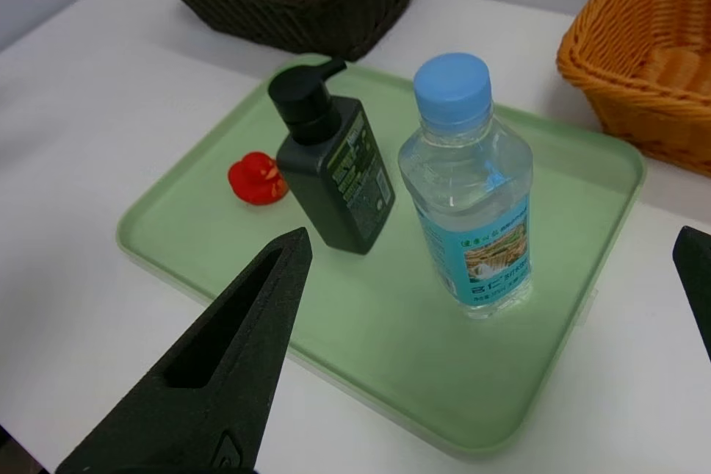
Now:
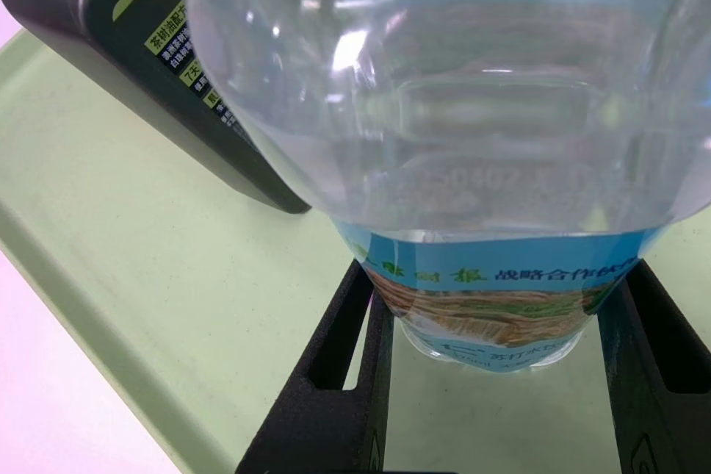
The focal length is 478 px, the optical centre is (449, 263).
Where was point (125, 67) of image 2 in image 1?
[325, 185]
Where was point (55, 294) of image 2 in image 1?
hidden
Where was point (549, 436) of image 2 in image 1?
[502, 335]
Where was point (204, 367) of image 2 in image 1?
[321, 335]
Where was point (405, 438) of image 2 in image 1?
[435, 348]
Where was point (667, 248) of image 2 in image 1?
[544, 251]
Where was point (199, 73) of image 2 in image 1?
[344, 187]
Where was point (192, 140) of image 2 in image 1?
[329, 216]
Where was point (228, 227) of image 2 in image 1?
[321, 267]
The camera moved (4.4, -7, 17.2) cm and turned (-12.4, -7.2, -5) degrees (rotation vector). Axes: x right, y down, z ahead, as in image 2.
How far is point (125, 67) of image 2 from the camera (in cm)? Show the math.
Match in image 1: (325, 185)
Lens distortion: small
With the camera's turn undone = (325, 185) rotated by (12.4, 7.2, 5) degrees = (394, 68)
Parallax in x = 394 - 125 = 269 px
Pixels from centre = 394 - 449 = -55 px
Depth = (focal length * move right - pixels from centre * move ahead) / parallax = (478 * 4.4 - (-55) * 17.2) / 269 = (2103.2 - (-946)) / 269 = 3049.2 / 269 = 11.3 cm
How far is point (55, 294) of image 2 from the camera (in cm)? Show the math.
Match in image 1: hidden, so can't triangulate
Estimated depth ≈ 19.9 cm
